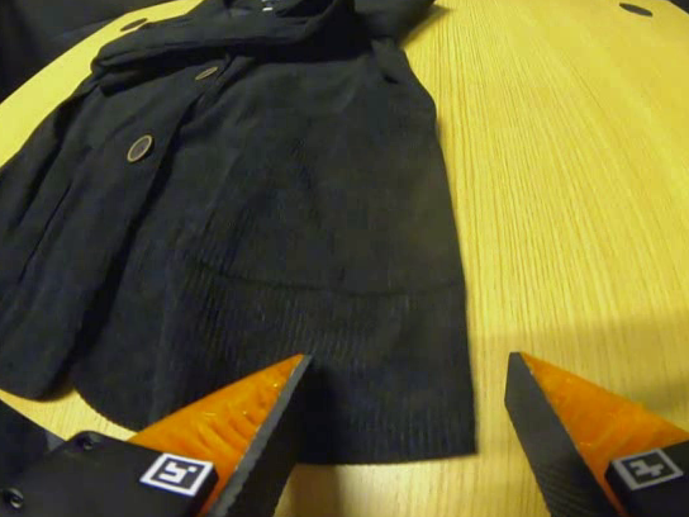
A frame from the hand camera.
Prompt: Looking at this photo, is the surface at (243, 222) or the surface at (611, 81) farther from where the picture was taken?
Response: the surface at (611, 81)

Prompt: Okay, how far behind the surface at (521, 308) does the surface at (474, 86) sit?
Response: Depth difference is 11.9 cm.

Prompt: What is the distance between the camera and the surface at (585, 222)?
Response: Looks like 18.3 cm.

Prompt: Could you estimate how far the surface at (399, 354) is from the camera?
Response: The surface at (399, 354) sits about 15.6 cm away.

